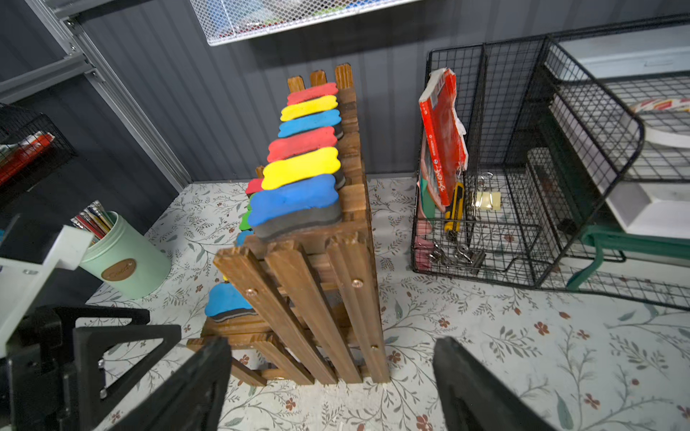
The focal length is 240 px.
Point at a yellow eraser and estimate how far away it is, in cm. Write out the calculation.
Location: (324, 103)
Edge pixels: (281, 114), (336, 100)
Apparent size = √((336 − 281)² + (114 − 100)²) = 57 px
True size ≈ 7.1 cm
Distance = focal length × true size ÷ apparent size = 240 × 7.1 ÷ 57 = 29.9 cm
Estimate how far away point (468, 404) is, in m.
0.07
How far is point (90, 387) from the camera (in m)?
0.17
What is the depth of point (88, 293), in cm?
59.0
